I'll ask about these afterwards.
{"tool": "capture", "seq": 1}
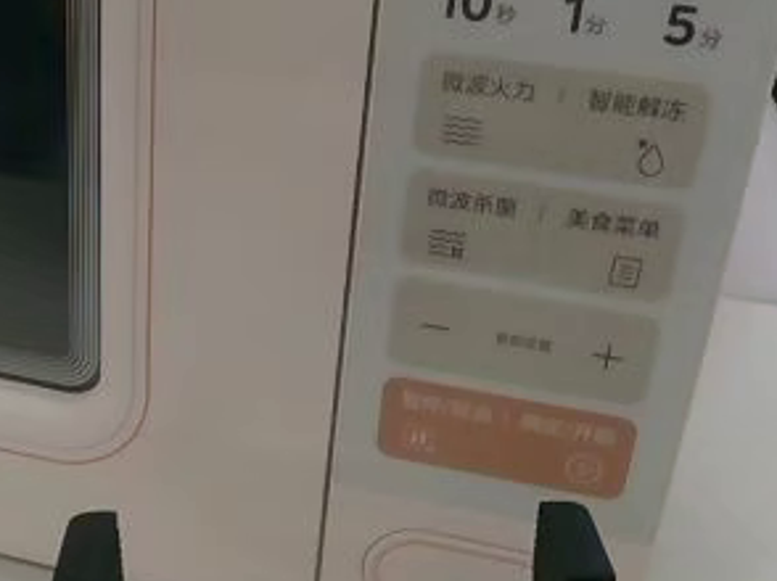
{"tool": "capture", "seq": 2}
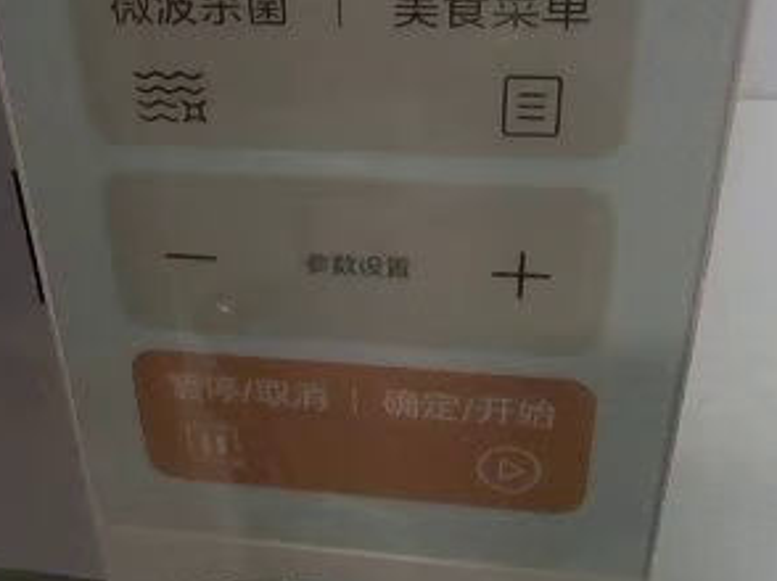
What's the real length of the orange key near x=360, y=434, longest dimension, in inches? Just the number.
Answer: 2.3
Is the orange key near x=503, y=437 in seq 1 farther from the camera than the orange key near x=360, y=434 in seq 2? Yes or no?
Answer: Yes.
